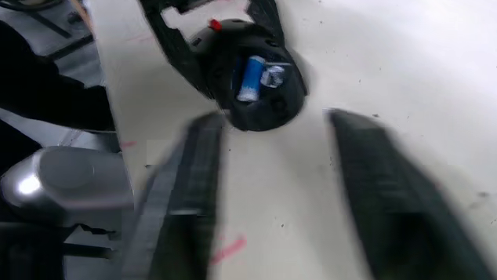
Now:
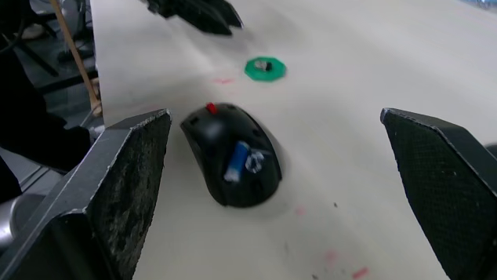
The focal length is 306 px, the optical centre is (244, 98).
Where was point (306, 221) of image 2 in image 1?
hidden
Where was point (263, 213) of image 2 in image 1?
[289, 134]
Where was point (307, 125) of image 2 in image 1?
[332, 30]
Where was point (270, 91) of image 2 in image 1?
[284, 0]
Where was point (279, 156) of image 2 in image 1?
[302, 69]
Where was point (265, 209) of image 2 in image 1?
[291, 129]
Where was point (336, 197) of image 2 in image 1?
[376, 106]
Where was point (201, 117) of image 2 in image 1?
[204, 37]
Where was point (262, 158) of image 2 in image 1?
[281, 71]
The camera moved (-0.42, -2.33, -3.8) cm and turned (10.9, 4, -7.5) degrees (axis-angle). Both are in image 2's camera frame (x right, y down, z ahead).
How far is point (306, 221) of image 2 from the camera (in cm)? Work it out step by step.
In image 1: hidden, so can't triangulate
Depth by eye ≈ 20.9 cm
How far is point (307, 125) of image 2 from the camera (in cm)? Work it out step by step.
In image 1: (332, 30)
Lens distortion: small
Without the rotation = (332, 30) rotated by (-10.9, -4, 7.5) degrees = (312, 100)
Parallax in y = 100 - 125 = -25 px
Pixels from centre = 100 - 98 = 2 px
Depth = (focal length × move down - pixels from centre × move ahead) / parallax = (306 × (-2.33) - 2 × (-3.8)) / (-25) = (-712.98 - (-7.6)) / (-25) = -705.38 / (-25) = 28.2 cm
